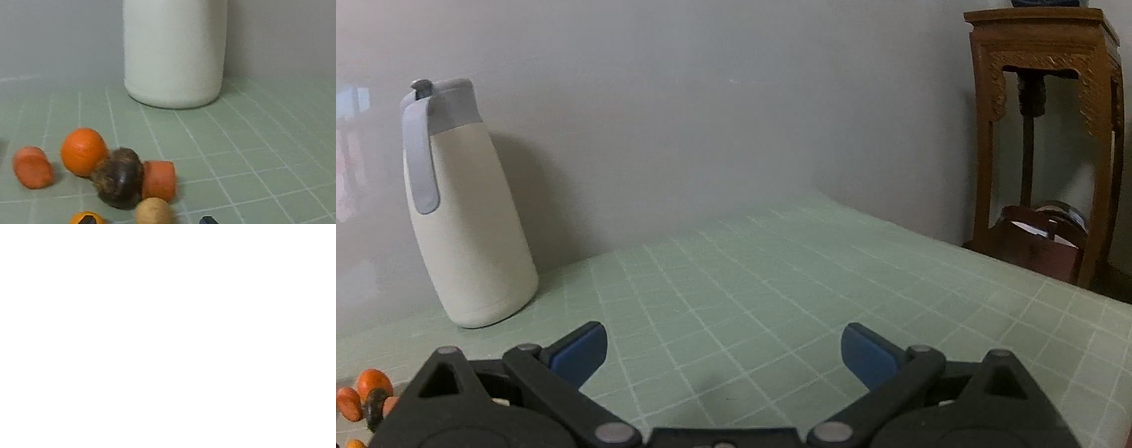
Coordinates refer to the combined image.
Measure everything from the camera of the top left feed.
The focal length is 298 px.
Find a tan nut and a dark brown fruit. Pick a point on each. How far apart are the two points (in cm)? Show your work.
Tan nut: pixel (154, 219), depth ~ 17.5 cm
Dark brown fruit: pixel (118, 177), depth ~ 19.5 cm
Offset in the image plane ~ 3.3 cm
Depth offset = 19.5 - 17.5 = 2.0 cm
Straight-line distance = sqrt(offset in the image plane**2 + depth offset**2) = sqrt(3.3**2 + 2.0**2) = 3.9 cm
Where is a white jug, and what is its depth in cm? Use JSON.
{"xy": [174, 4], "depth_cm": 28.3}
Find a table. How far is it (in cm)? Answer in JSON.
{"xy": [288, 163], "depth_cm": 25.6}
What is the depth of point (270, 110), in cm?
35.2
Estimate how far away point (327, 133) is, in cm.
30.5
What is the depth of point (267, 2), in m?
0.42
